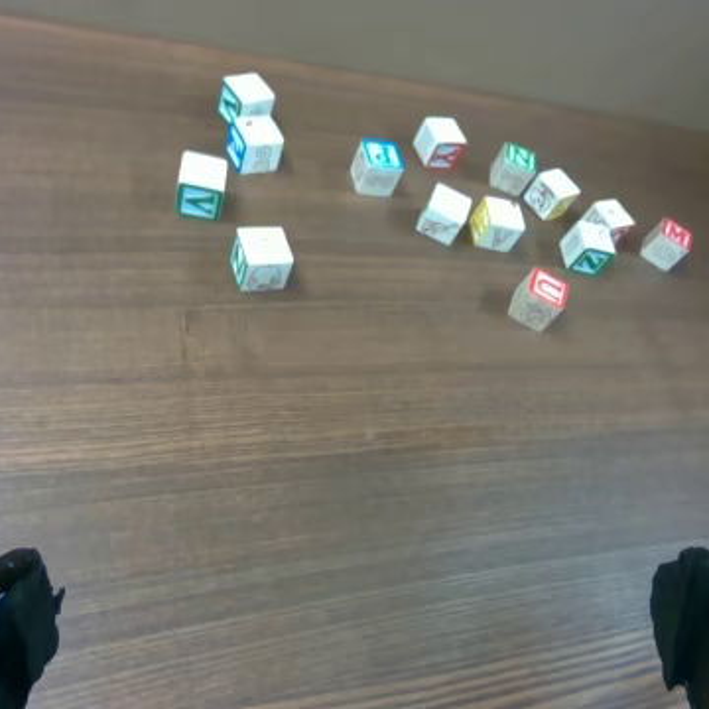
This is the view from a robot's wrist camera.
The side offset from the fingertips to the pale wooden letter cube near <540, 298> works out to 13 centimeters right.
Laterally, the green-lettered cube near <201, 168> lies away from the gripper tips by 11 centimeters left.
Counting only the direction the gripper points, the pale wooden letter cube near <540, 298> is ahead of the jaw tips by 36 centimeters.
The gripper's remaining advance to be level with the green-lettered cube near <201, 168> is 36 centimeters.
